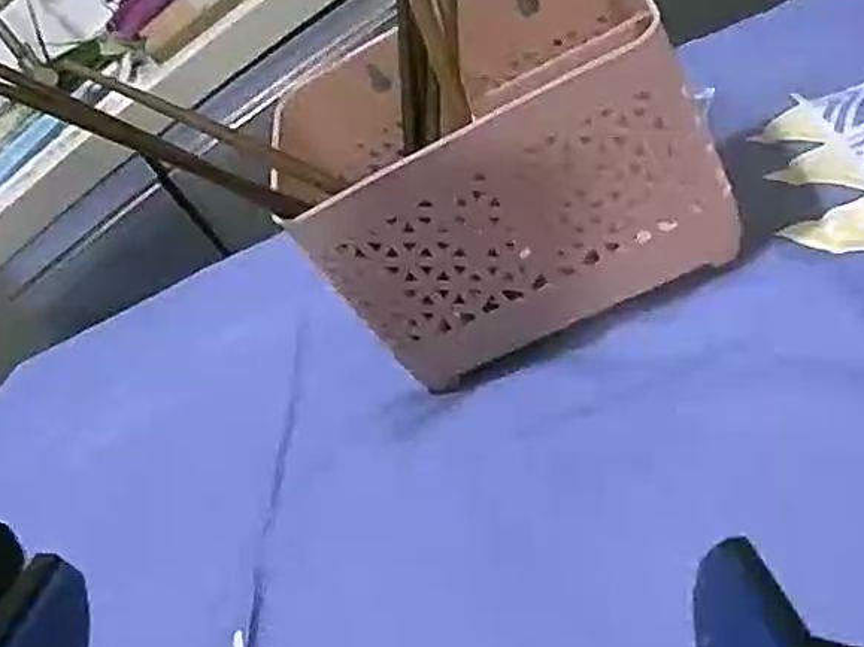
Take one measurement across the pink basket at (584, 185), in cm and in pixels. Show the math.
Actual size ≈ 15.5 cm
Opposite edges: (305, 251), (685, 82)
Size in the image = √((685 - 305)² + (251 - 82)²) = 416 px
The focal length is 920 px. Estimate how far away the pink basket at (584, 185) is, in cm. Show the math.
Distance from the camera = focal length × actual size / size in the image = 920 × 15.5 / 416 = 34.3 cm
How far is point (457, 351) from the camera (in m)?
0.382
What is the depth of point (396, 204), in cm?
33.7
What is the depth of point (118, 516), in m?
0.478
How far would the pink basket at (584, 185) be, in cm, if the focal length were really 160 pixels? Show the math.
Distance from the camera = focal length × actual size / size in the image = 160 × 15.5 / 416 = 6.0 cm
